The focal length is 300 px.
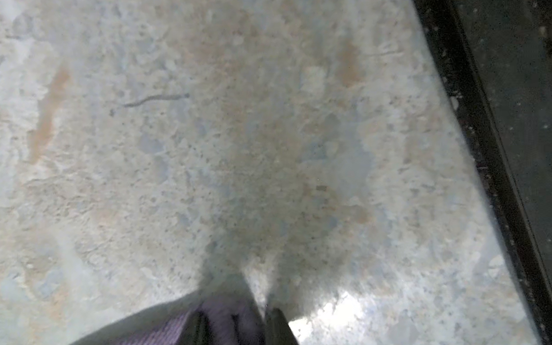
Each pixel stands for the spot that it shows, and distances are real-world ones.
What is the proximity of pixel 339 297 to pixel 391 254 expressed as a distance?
0.78 inches

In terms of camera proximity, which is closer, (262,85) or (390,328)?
(262,85)

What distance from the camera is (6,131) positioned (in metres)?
0.08

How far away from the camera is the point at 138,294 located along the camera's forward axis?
9.4cm

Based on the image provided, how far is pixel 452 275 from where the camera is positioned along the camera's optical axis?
10.2cm

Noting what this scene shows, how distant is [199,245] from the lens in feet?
0.30

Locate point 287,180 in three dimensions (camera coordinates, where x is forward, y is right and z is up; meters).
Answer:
(0.089, 0.003, -0.002)

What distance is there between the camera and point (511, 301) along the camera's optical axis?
106 mm

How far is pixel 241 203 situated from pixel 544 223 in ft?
0.28

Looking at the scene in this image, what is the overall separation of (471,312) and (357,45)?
0.08 m

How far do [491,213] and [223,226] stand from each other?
3.00 inches

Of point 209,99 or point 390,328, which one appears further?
point 390,328

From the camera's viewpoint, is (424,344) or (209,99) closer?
(209,99)

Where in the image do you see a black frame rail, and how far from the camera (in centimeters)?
(537, 119), 9.3 centimeters

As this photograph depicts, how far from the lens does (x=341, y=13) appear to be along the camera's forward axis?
0.08 meters

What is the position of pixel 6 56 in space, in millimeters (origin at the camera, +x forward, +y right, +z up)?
(74, -77, 31)

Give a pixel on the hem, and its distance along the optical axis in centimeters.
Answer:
(229, 334), 9.4 centimeters

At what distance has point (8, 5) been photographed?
0.07m

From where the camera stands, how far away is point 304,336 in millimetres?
102
